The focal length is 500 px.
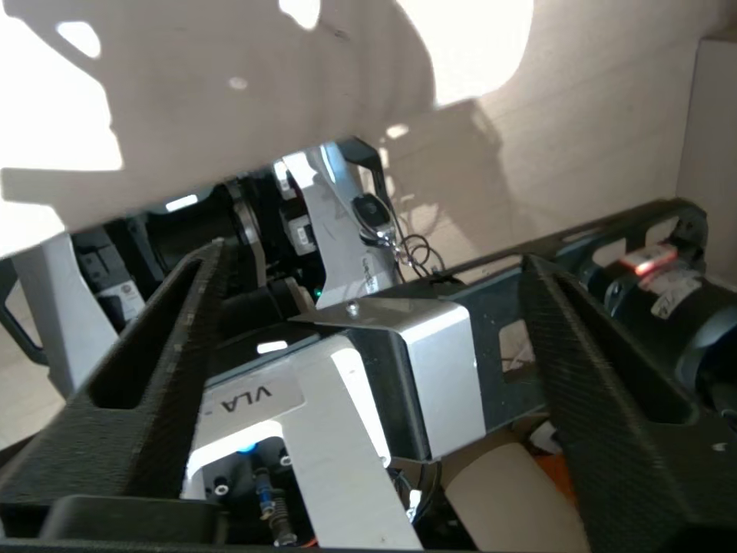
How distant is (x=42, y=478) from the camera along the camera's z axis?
0.064 metres

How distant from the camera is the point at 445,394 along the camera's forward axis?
1.264ft

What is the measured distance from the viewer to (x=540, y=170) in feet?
3.651

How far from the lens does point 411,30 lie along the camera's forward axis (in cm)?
15.9

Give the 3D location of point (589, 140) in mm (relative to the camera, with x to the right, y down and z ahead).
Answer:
(477, -295, 1116)

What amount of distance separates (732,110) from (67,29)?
4.104 ft

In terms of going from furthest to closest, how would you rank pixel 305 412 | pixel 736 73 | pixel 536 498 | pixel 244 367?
pixel 536 498, pixel 736 73, pixel 244 367, pixel 305 412

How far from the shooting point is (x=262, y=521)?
0.356 m

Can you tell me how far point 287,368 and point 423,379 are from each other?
102 millimetres

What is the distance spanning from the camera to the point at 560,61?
3.274ft

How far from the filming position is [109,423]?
0.240ft

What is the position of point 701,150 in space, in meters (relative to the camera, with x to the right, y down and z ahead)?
(0.729, -0.277, 1.144)

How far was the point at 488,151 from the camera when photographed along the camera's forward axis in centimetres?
103.9

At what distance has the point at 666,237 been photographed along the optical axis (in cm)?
40.8

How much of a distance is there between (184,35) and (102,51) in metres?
0.022

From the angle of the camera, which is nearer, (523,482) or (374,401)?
(374,401)

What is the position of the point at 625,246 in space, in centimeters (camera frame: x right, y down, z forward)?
(19.6, -2.3, 39.5)

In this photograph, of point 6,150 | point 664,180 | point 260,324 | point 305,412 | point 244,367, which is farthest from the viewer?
point 664,180

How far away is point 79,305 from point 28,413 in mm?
523

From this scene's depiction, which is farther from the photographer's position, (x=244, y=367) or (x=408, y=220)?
(x=408, y=220)

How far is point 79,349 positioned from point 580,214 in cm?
109.3

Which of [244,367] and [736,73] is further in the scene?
[736,73]

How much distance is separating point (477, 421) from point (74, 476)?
385 mm
